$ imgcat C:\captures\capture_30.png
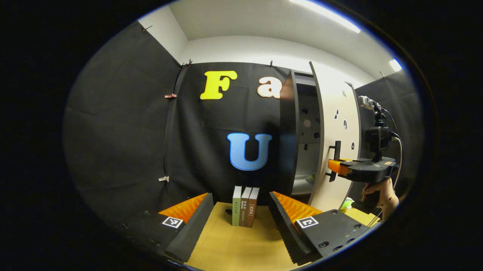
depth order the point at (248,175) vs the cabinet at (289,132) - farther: point at (248,175)
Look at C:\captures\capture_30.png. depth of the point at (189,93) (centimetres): 85.7
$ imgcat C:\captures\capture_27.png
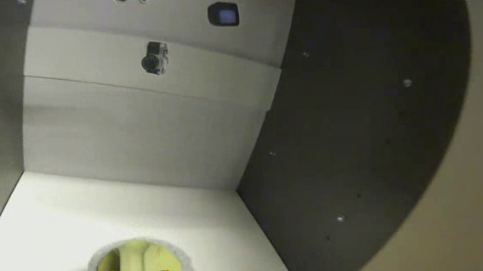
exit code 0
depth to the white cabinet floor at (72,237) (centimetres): 22.6
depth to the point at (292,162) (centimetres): 35.8
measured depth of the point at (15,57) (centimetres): 21.4
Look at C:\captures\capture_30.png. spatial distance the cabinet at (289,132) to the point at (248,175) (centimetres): 53.0
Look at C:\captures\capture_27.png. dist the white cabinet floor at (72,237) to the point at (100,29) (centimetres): 29.1
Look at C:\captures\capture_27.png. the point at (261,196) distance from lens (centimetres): 40.3
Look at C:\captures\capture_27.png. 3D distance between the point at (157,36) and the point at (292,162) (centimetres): 25.5
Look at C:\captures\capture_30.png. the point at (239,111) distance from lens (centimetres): 90.5
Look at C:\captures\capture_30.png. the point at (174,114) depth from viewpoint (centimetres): 81.2
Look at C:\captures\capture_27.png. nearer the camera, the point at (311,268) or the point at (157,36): point at (311,268)
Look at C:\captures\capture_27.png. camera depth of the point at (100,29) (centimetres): 28.8
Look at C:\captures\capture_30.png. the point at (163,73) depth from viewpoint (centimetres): 62.3
